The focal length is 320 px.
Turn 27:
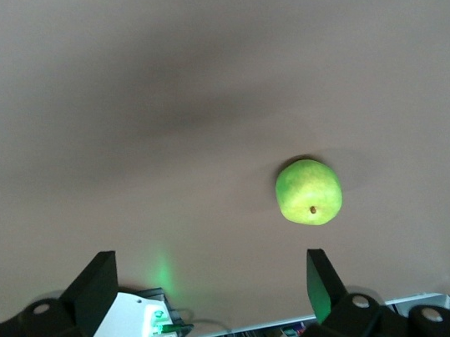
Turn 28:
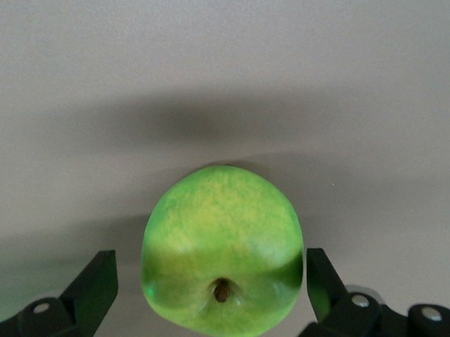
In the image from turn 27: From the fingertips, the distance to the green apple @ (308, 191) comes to 23 cm.
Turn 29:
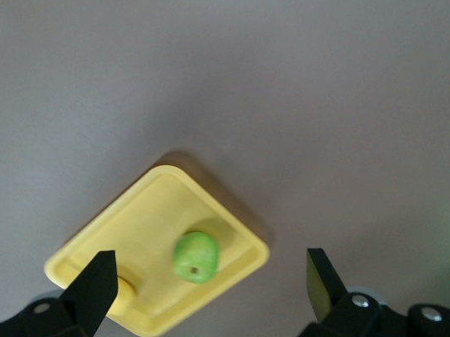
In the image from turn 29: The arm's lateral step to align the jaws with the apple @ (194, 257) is 5 cm left.
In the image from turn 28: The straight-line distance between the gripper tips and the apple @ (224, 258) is 4 cm.
